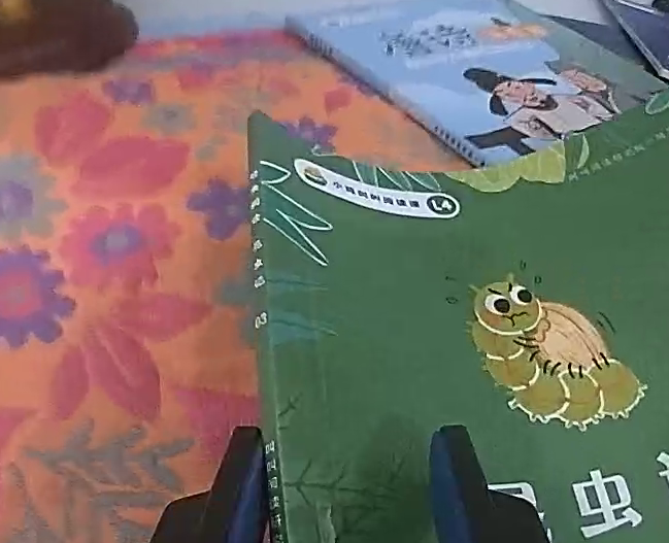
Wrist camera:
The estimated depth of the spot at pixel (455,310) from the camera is 15.7 cm.
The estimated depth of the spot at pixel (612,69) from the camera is 32.9 cm.
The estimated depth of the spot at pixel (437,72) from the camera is 29.7 cm.
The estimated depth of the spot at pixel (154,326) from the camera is 17.4 cm.
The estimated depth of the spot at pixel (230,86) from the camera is 28.0 cm.
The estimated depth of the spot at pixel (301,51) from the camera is 32.3 cm.
